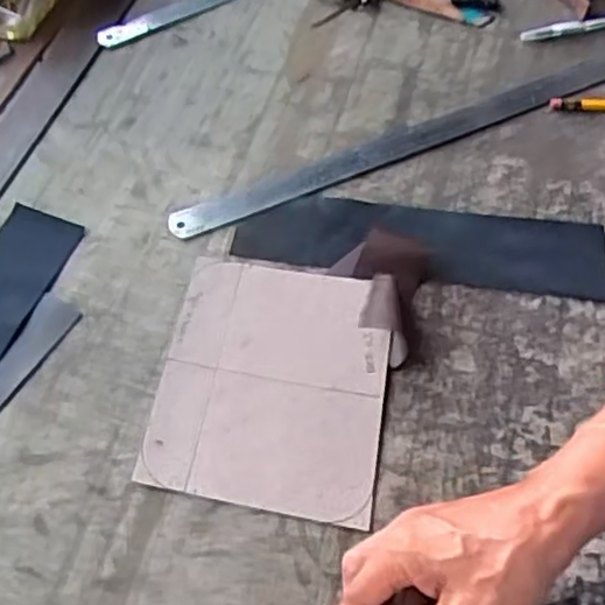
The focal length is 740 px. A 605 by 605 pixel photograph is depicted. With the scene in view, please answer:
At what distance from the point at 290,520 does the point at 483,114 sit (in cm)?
42.6

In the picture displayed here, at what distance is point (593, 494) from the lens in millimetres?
398

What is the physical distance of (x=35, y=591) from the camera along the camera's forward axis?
493 millimetres

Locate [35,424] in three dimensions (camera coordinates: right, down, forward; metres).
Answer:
(-0.198, 0.090, 0.546)

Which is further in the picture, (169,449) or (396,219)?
(396,219)

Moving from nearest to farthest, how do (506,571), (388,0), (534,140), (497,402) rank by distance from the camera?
(506,571)
(497,402)
(534,140)
(388,0)

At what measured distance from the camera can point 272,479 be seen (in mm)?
530

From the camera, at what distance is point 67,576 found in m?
0.497

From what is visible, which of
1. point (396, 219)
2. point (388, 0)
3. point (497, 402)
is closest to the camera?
point (497, 402)

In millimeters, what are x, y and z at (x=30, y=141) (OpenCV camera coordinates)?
(-260, -154, 682)

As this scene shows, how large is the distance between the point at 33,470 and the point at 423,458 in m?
0.277

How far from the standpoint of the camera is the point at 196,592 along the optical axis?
0.495 meters

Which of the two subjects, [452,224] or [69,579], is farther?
[452,224]

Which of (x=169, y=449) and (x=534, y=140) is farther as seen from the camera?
(x=534, y=140)

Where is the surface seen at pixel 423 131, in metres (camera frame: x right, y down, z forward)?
(0.114, -0.163, 0.704)

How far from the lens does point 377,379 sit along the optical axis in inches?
22.41

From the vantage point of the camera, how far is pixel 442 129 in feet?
2.325

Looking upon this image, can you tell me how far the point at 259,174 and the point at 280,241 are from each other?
0.076m

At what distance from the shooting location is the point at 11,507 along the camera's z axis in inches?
20.46

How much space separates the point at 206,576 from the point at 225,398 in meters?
0.123

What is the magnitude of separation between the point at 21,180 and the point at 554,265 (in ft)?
1.532

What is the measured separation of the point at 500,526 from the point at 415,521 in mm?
48

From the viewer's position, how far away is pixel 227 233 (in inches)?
25.01
